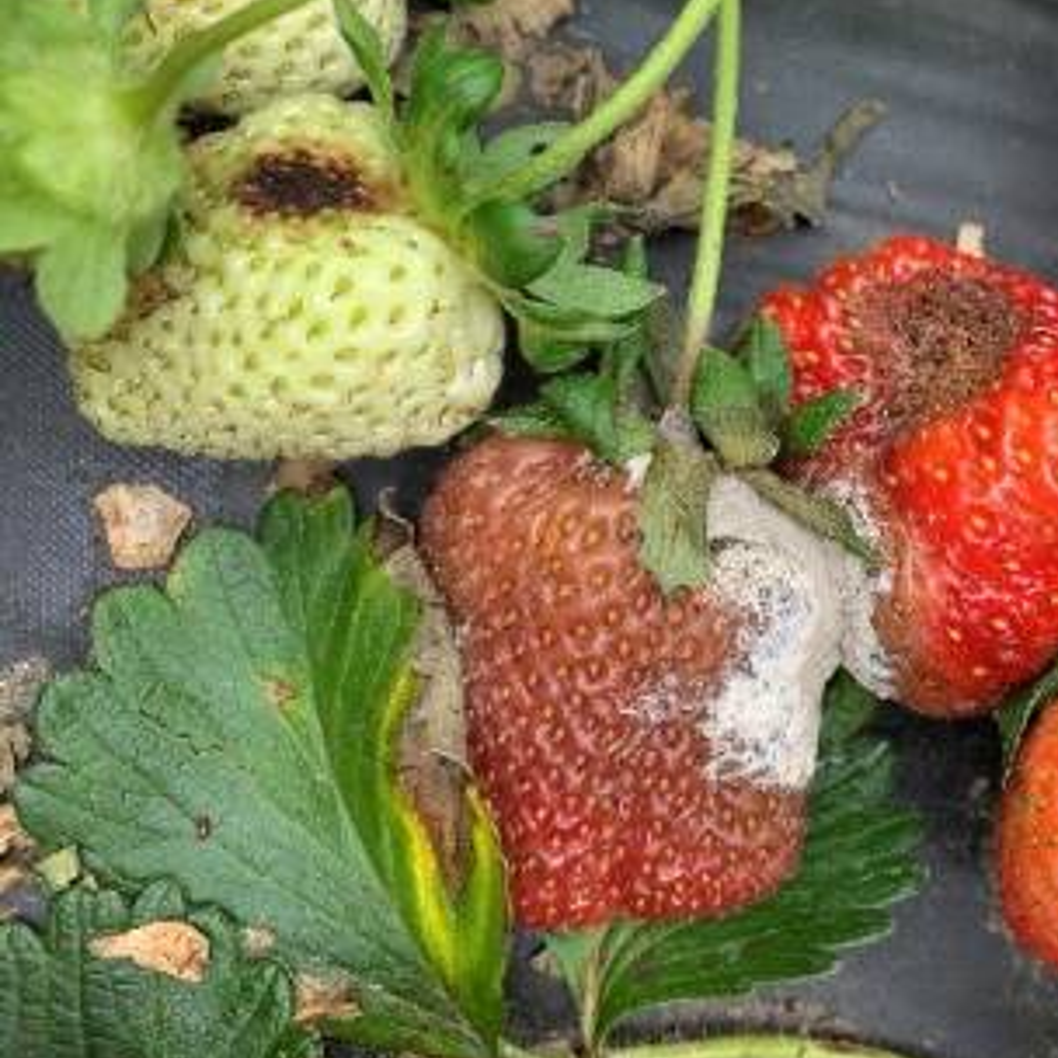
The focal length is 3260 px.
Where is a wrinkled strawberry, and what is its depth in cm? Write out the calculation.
Pixel: (986, 457)
Edges: (910, 238), (1052, 656)
Span in pixels = sqrt((1052 - 910)**2 + (656 - 238)**2) = 441 px
Physical span ~ 3.6 cm
Depth = focal length * physical span / span in pixels = 3260 * 3.6 / 441 = 26.6 cm
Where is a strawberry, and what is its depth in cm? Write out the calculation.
Pixel: (631, 687)
Edges: (527, 440), (725, 910)
Span in pixels = sqrt((725 - 527)**2 + (910 - 440)**2) = 510 px
Physical span ~ 4.0 cm
Depth = focal length * physical span / span in pixels = 3260 * 4.0 / 510 = 25.6 cm
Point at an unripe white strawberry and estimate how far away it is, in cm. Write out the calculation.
Pixel: (297, 304)
Edges: (78, 391), (450, 245)
Span in pixels = sqrt((450 - 78)**2 + (391 - 245)**2) = 400 px
Physical span ~ 3.0 cm
Depth = focal length * physical span / span in pixels = 3260 * 3.0 / 400 = 24.4 cm
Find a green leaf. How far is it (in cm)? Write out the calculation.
Pixel: (276, 770)
Edges: (151, 589), (478, 1056)
Span in pixels = sqrt((478 - 151)**2 + (1056 - 589)**2) = 570 px
Physical span ~ 4.5 cm
Depth = focal length * physical span / span in pixels = 3260 * 4.5 / 570 = 25.7 cm
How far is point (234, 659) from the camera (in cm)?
25.7
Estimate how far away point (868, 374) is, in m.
0.266
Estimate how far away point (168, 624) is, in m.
0.257
